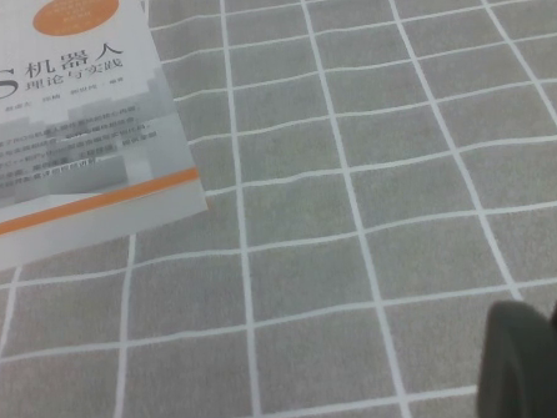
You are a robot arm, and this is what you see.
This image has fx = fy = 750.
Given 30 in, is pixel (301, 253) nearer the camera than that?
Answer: Yep.
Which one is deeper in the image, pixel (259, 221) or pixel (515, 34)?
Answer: Pixel (515, 34).
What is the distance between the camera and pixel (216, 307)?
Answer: 10.9 in.
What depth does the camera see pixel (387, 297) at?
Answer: 10.6 in.
